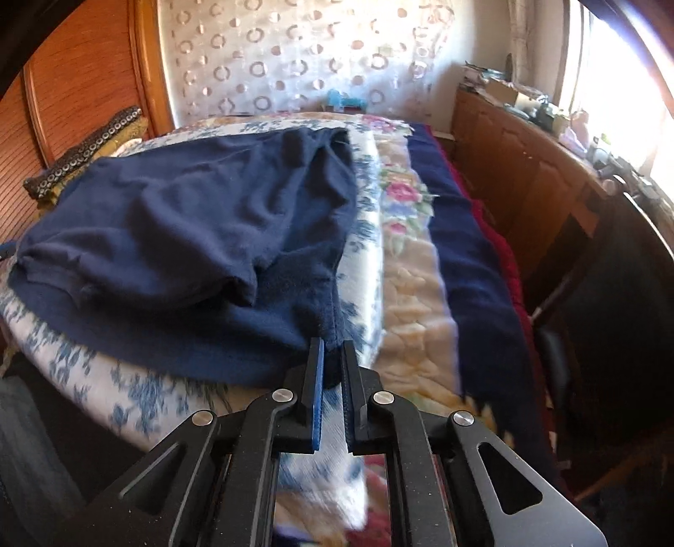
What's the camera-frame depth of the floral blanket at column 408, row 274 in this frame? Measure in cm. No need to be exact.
about 51 centimeters
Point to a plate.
This image doesn't seem to have a plate in it.
